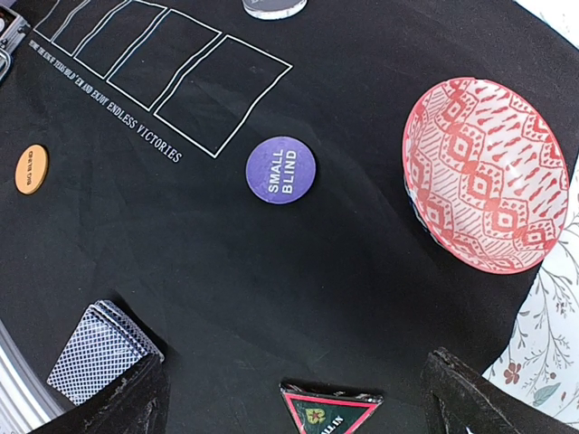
Input: Project the fingertip-to-triangle vector onto the approach axis: how long is it? Reply in plain English.
Output: Something like 3.7 centimeters.
Input: Which way to the bowl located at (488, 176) from the tool tip, left or right? Reply in plain English.
Output: Right, I think.
Input: what's the in-plane offset to the triangle from the tool tip's line
Reply in plain English.
Output: You'd go 2.4 centimeters to the right and 9.8 centimeters down.
Input: Estimate the distance from the camera to the bowl. Reply in plain English.
Output: Somewhere near 18.6 centimeters.
Input: Does the hand have to go higher or lower in its camera image to point at the bowl? Reply in plain English.
Output: Should be up.
